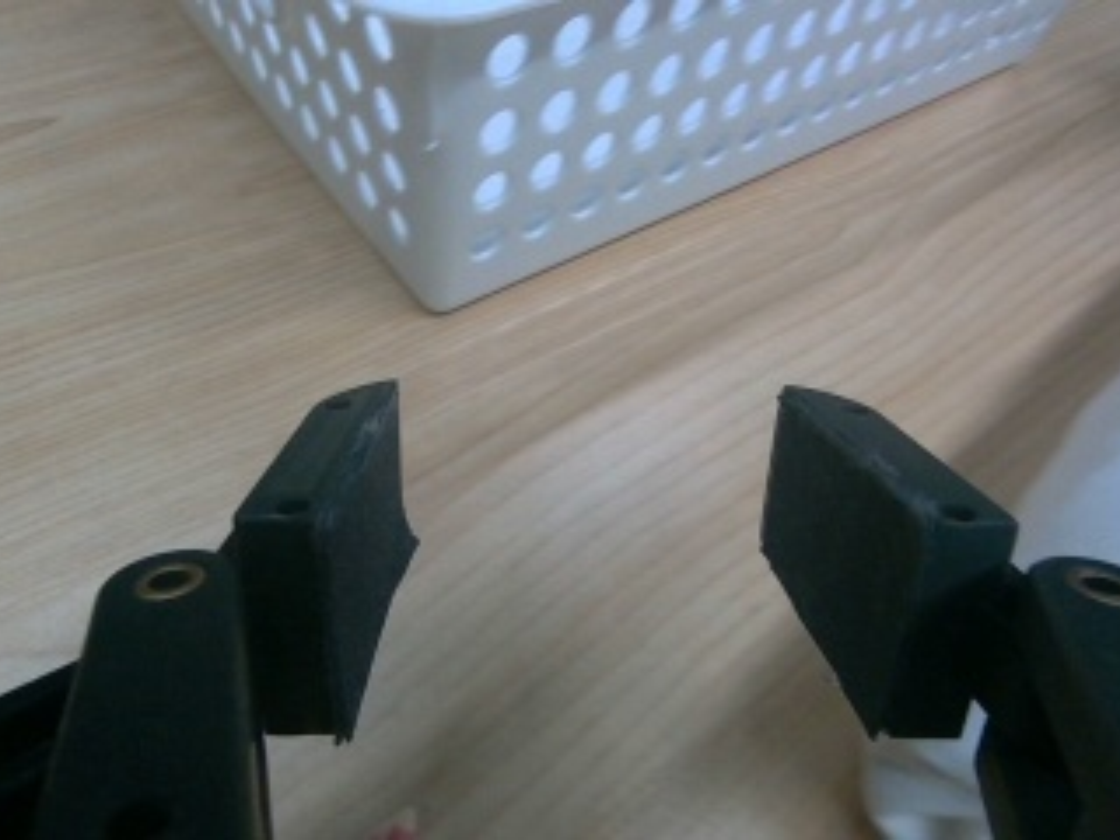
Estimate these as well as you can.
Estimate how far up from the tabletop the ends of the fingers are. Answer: ~0.051 m
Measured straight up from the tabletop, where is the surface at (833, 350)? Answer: ~0.000 m
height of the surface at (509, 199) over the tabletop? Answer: ~0.034 m
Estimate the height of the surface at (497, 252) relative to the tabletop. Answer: ~0.019 m
